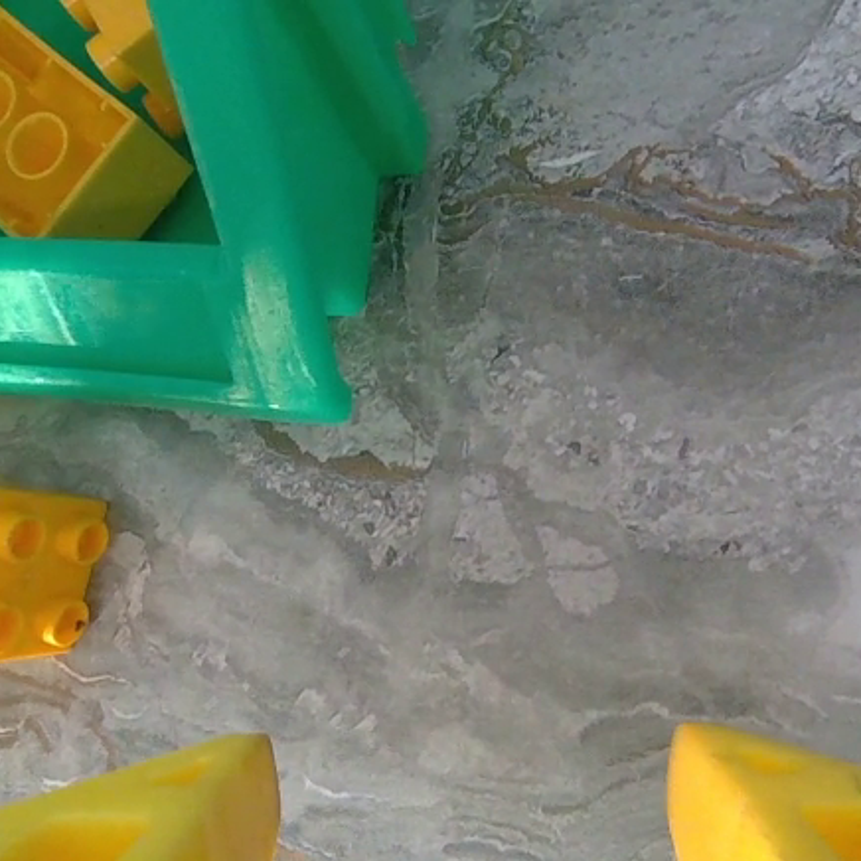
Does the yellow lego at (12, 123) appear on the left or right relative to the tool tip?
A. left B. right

A.

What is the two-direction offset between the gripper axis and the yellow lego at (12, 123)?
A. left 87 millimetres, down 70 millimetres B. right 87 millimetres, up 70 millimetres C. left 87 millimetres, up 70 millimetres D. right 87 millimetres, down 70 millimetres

C.

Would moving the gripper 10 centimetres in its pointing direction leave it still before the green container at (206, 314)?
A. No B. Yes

A.

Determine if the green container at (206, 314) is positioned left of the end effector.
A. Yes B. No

A.

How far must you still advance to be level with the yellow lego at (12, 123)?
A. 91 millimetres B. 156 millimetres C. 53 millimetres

A.

